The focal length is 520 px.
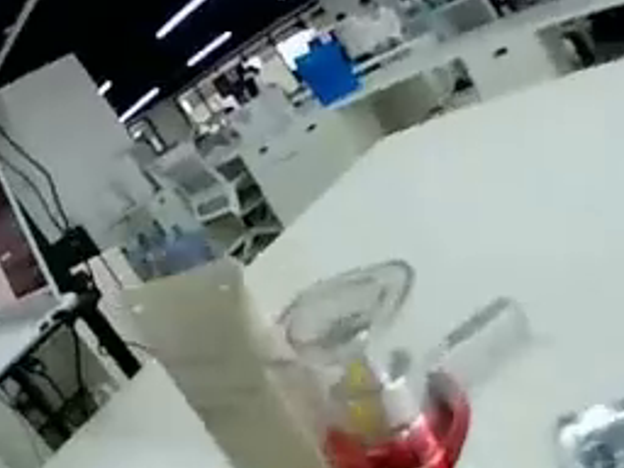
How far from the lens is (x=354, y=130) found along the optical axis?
2.83 metres

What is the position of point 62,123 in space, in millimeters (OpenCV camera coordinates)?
(-2199, -1104, 4229)

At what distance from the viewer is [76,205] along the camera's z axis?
4134mm

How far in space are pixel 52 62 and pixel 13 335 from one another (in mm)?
4681

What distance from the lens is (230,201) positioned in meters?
3.47

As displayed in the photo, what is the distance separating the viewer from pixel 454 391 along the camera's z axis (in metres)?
0.13

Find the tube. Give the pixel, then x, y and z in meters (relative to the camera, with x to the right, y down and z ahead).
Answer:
(483, 340), at (0.113, 0.063, 0.314)

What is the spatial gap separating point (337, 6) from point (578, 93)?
16.132ft

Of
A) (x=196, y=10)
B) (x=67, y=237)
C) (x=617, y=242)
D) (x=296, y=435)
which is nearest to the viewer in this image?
(x=296, y=435)

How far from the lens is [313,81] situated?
9.650ft

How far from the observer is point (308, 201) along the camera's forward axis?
310.7cm

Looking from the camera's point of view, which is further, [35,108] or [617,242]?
[35,108]

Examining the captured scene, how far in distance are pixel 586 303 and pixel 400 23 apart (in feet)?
15.67

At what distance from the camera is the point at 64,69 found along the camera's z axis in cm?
436.0

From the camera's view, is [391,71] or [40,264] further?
[391,71]

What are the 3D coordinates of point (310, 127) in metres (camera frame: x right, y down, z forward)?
(0.008, -0.599, 2.860)

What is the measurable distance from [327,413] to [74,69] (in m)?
5.11

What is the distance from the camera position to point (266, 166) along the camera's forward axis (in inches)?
123.39
